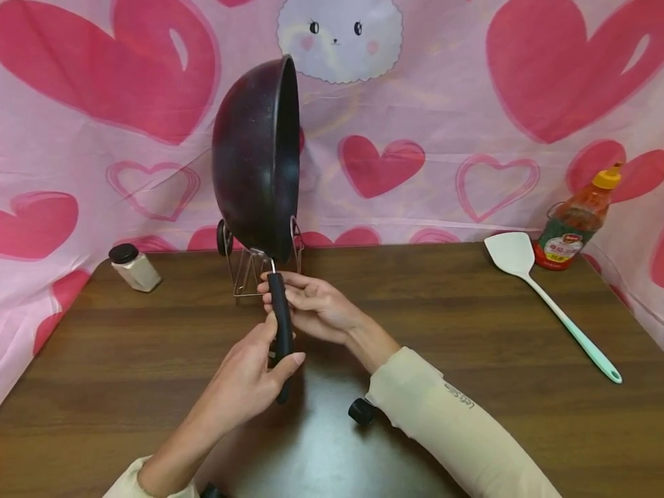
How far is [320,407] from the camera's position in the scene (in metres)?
0.463

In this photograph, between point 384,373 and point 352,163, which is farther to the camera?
point 352,163

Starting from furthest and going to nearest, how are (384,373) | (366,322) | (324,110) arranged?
(324,110)
(366,322)
(384,373)

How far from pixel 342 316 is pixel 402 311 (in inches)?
8.04

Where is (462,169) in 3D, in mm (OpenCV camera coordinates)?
(239, -161, 581)

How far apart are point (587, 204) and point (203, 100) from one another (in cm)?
64.2

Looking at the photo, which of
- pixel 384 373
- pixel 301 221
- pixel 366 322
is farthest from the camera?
pixel 301 221

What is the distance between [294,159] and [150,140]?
9.06 inches

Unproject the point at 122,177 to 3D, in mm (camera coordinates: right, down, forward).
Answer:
(-364, -137, 561)

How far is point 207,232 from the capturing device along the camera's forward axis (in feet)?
2.267

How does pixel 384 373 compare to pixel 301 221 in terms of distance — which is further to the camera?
pixel 301 221

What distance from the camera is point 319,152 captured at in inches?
23.47

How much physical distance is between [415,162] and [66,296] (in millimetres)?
707

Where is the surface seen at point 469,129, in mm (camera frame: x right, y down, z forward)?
(231, -222, 533)

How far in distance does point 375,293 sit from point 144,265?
0.422m

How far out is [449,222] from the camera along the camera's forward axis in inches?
26.71

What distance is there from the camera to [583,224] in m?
0.556

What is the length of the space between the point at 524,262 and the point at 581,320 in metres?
0.142

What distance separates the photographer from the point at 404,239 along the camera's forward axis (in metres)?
0.695

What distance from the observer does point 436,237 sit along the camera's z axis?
2.282 feet

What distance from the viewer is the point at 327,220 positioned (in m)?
0.671

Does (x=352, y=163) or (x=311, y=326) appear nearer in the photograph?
(x=311, y=326)

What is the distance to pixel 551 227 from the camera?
1.936ft
